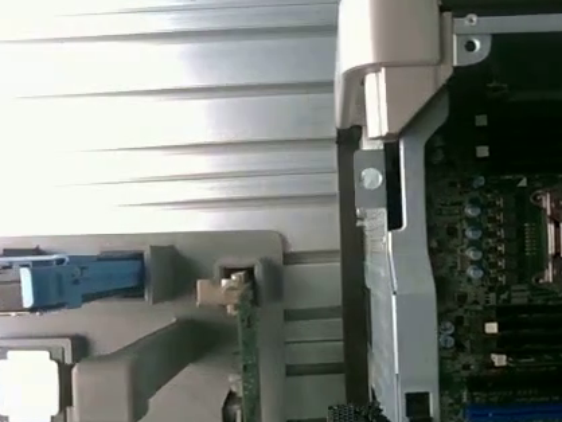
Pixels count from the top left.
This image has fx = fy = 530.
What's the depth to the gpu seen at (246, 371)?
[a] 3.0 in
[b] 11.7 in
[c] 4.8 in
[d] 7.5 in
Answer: [b] 11.7 in
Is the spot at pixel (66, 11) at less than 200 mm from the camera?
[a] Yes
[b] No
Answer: [b] No
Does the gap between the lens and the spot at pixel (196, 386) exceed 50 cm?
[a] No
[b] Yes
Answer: [a] No
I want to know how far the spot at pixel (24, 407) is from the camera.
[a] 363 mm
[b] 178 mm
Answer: [a] 363 mm
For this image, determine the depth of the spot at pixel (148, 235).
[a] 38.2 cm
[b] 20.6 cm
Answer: [a] 38.2 cm
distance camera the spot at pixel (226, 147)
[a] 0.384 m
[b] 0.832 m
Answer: [a] 0.384 m
